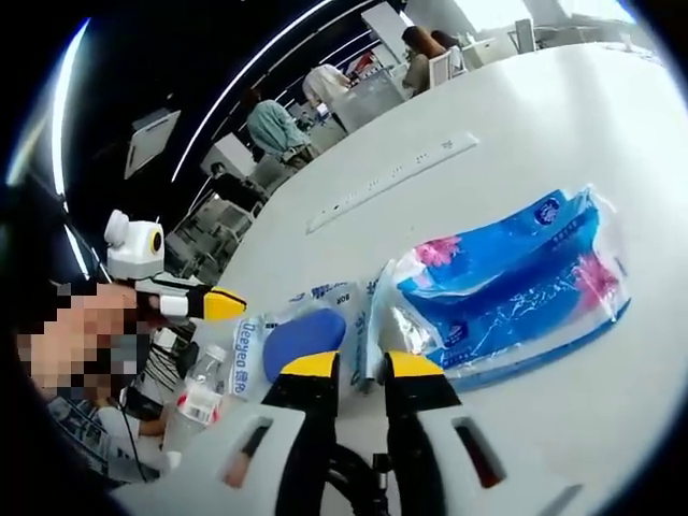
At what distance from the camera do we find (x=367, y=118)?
1.32m

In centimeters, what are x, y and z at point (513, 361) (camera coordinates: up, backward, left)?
(-5.6, -8.5, -7.9)

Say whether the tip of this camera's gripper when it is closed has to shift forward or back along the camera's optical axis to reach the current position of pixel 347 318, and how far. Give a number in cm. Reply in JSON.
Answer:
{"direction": "forward", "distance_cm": 5.0}

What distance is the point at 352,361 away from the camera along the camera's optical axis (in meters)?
0.15

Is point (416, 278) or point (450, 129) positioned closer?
point (416, 278)

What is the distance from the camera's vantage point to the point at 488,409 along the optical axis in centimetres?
8.0

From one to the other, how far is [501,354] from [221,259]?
463.1 cm

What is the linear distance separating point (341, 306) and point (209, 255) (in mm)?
4728

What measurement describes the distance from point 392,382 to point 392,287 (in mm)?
61

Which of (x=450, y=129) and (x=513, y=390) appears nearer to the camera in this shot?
(x=513, y=390)

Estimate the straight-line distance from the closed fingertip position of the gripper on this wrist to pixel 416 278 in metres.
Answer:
0.05

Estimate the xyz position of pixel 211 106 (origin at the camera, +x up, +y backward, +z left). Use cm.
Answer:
(270.7, -293.5, 274.7)

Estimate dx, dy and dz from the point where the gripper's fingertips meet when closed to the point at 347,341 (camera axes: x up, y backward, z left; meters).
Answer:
(-0.014, -0.036, 0.019)

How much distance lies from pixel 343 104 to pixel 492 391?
162.1 centimetres

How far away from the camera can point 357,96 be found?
1.25 metres

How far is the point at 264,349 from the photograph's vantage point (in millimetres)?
213

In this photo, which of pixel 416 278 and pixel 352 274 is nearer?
pixel 416 278

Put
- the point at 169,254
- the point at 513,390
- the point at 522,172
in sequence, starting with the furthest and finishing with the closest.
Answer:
the point at 169,254 > the point at 522,172 > the point at 513,390

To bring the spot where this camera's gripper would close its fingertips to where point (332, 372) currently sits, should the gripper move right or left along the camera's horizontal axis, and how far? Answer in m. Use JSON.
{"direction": "left", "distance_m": 0.022}

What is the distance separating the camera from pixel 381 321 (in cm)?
12.4

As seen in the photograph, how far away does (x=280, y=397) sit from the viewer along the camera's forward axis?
6.6cm

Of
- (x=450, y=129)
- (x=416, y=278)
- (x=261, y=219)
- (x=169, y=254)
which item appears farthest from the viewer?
(x=169, y=254)

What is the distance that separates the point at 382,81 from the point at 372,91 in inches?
4.00

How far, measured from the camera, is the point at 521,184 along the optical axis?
15.7 centimetres

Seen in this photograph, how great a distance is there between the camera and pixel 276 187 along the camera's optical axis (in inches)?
109.25

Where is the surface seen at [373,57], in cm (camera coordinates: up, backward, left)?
(464.4, -394.1, -38.4)

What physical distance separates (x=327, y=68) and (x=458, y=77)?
194.8 cm
